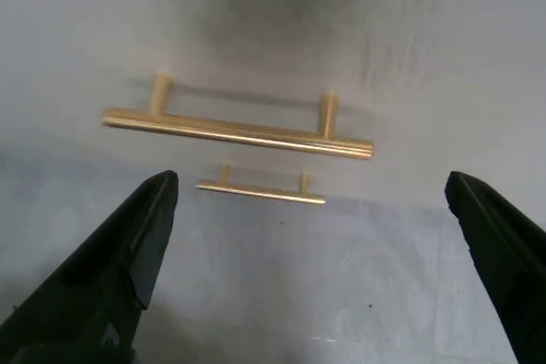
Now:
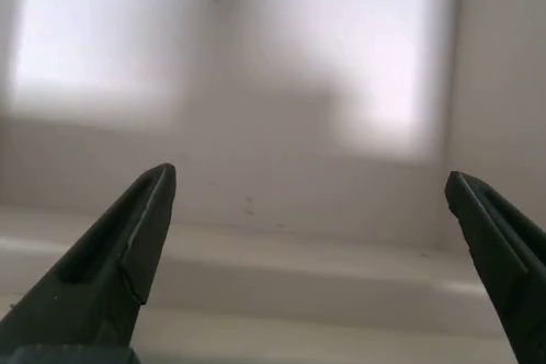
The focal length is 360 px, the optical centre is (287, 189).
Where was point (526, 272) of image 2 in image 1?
on the gripper
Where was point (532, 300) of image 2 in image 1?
on the gripper
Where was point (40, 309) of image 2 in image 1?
on the gripper
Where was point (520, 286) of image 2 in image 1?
on the gripper
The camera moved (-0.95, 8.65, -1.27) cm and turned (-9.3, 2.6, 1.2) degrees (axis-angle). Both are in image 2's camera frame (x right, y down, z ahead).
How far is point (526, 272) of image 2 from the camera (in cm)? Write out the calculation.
In image 1: it moves with the camera, so can't triangulate
Depth by eye ≈ 9.5 cm
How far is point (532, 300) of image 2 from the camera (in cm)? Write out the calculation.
In image 1: it moves with the camera, so can't triangulate
Depth by eye ≈ 9.3 cm
